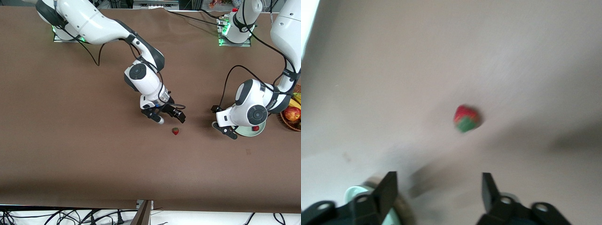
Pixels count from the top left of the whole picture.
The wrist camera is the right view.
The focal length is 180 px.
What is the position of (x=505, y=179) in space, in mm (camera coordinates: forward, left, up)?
(258, -74, -94)

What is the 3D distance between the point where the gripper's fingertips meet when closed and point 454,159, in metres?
0.135

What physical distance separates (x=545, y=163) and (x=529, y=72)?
11.3cm

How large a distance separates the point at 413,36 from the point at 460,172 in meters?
0.232

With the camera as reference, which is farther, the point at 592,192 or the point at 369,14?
the point at 369,14

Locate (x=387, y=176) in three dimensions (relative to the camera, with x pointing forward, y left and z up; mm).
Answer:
(142, 51, -50)

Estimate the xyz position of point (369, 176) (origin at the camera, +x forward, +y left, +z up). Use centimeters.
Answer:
(45.0, 20.8, -15.8)

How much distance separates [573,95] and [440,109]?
0.177 metres

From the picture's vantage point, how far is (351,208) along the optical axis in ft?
0.346

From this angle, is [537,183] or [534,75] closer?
[534,75]

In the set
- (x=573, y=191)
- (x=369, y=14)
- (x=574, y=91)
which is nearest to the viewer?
(x=574, y=91)

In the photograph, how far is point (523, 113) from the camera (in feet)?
0.739

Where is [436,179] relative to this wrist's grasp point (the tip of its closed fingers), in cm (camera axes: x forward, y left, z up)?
(16.5, 1.8, -6.0)

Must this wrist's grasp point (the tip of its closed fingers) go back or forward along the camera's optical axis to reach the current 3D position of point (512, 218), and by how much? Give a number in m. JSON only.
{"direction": "back", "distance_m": 0.065}

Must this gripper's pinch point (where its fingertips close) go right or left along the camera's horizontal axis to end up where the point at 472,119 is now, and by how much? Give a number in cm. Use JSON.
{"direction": "right", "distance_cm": 3.9}

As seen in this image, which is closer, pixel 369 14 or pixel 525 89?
pixel 525 89

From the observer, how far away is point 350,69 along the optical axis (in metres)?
0.392

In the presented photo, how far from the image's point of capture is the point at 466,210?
0.308 meters

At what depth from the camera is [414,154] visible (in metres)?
0.344

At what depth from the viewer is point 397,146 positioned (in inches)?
14.37

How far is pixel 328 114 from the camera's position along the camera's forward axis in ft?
1.603

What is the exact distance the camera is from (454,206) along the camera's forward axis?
321mm

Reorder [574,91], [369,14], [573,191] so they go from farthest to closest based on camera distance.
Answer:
[369,14]
[573,191]
[574,91]

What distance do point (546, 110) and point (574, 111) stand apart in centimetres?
2.7

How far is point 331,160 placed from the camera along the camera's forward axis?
542 millimetres

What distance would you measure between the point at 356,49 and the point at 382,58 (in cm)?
8.0

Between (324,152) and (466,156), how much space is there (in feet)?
1.632
